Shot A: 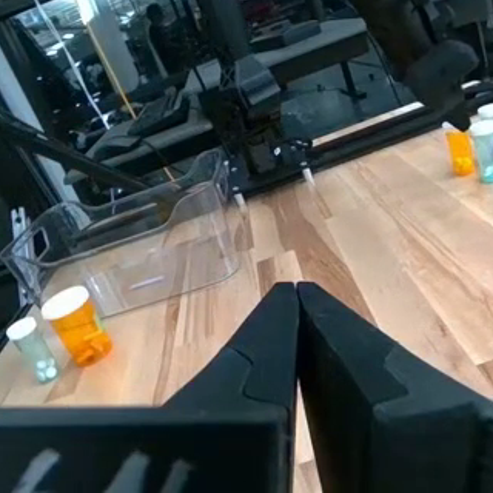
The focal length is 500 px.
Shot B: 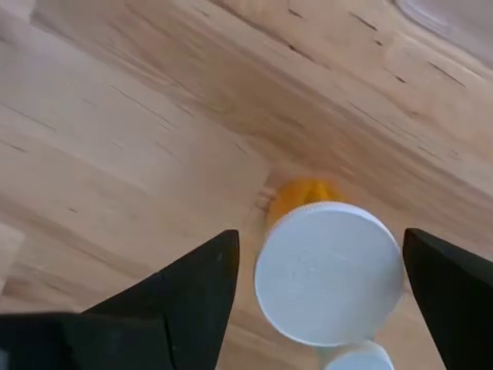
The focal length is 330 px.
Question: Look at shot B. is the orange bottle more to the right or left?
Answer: right

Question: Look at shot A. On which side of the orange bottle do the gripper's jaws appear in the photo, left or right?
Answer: right

